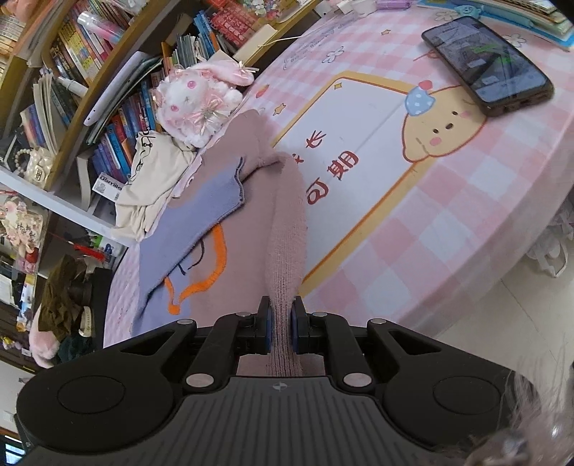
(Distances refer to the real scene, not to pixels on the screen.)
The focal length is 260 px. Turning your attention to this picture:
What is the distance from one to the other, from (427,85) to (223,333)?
0.836ft

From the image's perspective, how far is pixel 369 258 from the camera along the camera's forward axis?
0.173 m

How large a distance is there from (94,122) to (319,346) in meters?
0.689

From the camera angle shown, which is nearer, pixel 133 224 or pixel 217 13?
pixel 217 13

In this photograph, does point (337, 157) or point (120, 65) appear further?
point (120, 65)

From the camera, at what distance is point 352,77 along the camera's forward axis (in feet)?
0.900

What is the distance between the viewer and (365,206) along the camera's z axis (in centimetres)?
19.3

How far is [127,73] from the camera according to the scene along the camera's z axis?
445 millimetres

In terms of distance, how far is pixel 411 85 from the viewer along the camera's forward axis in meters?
0.203

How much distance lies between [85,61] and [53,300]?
706 mm

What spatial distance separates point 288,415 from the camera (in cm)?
4.6

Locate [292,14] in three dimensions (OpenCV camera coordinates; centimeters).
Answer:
(3.7, -54.8, 48.0)

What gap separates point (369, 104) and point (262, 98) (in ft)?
0.891

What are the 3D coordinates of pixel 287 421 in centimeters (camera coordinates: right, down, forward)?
(0.2, 3.6, 4.4)

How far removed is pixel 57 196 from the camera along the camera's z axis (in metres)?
0.580

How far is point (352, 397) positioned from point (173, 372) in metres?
0.048

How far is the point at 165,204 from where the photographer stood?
598mm

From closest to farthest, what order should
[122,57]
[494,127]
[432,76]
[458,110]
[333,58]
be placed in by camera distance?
[494,127] → [458,110] → [432,76] → [333,58] → [122,57]

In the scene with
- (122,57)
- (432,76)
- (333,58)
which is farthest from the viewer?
(122,57)

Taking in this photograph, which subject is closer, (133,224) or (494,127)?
(494,127)

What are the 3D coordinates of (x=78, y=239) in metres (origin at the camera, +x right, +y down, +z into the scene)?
(-0.773, -0.007, 0.834)

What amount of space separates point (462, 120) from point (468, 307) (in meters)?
0.135

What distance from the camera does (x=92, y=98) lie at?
465 mm
